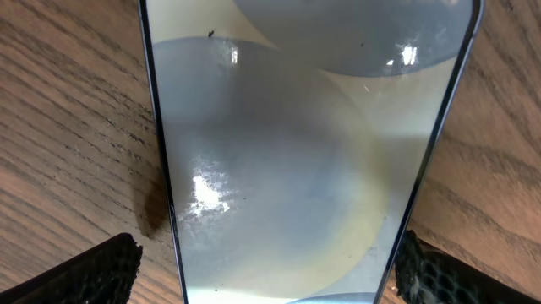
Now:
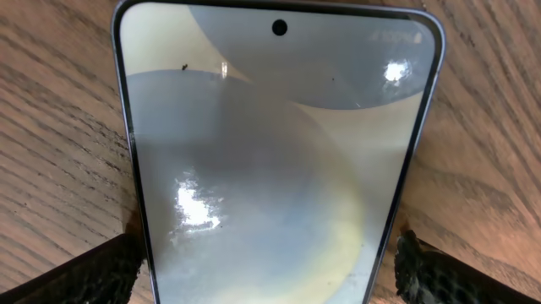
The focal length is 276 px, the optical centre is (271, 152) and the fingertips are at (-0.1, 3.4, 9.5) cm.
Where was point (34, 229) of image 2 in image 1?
[63, 201]
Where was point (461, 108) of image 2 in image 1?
[493, 77]
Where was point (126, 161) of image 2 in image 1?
[150, 134]
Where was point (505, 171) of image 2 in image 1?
[537, 144]
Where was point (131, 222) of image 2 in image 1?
[153, 195]
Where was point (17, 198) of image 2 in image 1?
[46, 171]
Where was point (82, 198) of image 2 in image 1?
[108, 171]
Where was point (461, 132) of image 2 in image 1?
[492, 103]
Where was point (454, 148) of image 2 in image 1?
[484, 120]
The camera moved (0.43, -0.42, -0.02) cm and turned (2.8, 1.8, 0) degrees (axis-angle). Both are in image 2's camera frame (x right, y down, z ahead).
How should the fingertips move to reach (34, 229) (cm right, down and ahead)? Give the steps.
In image 1: (63, 201)
Lens distortion: small
Without the rotation = (63, 201) rotated by (-2.8, -1.8, 0) degrees = (47, 216)
Shift in x = 47 - 34 = 13 px
Pixels from centre = 47 - 271 = -224 px
Depth = (focal length · move right - pixels from centre · move ahead) / shift = (276 · 0.43 - (-224) · (-0.02)) / 13 = (118.68 - 4.48) / 13 = 114.2 / 13 = 8.8 cm
Right of the camera = (x - centre x) · depth / focal length = (34 - 271) · 8.8 / 276 = -7.6 cm
Down from the camera = (y - centre y) · depth / focal length = (229 - 152) · 8.8 / 276 = 2.5 cm
Offset = (right, down, depth) - fingertips = (-7.6, 2.5, 8.8) - (-0.1, 3.4, 9.5) = (-7.5, -0.9, -0.7) cm
Would closing now pinch that exact spot? no
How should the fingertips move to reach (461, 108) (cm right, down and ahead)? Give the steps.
In image 1: (493, 77)
Lens distortion: small
Without the rotation = (493, 77) rotated by (-2.8, -1.8, 0) degrees = (477, 93)
Shift in x = 477 - 461 = 16 px
Pixels from centre = 477 - 271 = 206 px
Depth = (focal length · move right - pixels from centre · move ahead) / shift = (276 · 0.43 - 206 · (-0.02)) / 16 = (118.68 - (-4.12)) / 16 = 122.8 / 16 = 7.7 cm
Right of the camera = (x - centre x) · depth / focal length = (461 - 271) · 7.7 / 276 = 5.3 cm
Down from the camera = (y - centre y) · depth / focal length = (108 - 152) · 7.7 / 276 = -1.2 cm
Offset = (right, down, depth) - fingertips = (5.3, -1.2, 7.7) - (-0.1, 3.4, 9.5) = (5.4, -4.6, -1.8) cm
Would closing now pinch that exact spot? no
